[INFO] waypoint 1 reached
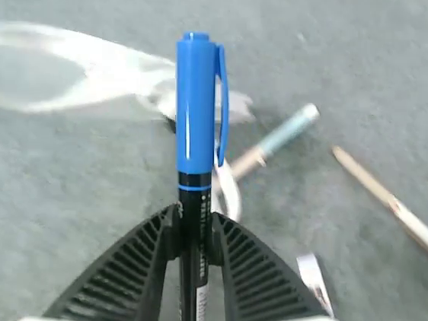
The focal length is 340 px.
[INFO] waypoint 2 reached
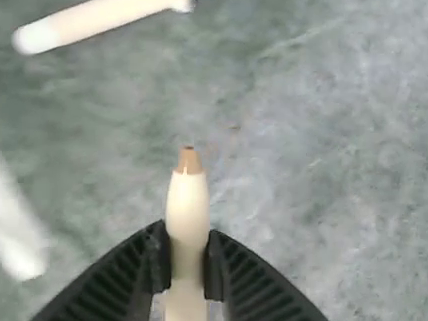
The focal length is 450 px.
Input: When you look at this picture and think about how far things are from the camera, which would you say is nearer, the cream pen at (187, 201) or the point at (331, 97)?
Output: The cream pen at (187, 201).
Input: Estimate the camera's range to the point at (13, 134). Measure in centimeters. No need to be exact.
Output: Around 20 cm.
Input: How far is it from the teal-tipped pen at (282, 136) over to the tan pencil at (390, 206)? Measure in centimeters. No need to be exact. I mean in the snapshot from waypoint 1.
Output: Around 11 cm.
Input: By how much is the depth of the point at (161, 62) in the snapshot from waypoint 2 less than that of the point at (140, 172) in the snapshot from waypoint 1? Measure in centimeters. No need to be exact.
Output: 16 cm.
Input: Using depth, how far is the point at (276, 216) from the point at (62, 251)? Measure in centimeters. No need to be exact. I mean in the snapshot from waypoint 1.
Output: Around 21 cm.
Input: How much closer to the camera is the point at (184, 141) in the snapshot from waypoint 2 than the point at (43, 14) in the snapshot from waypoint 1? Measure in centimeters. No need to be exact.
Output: 28 cm.
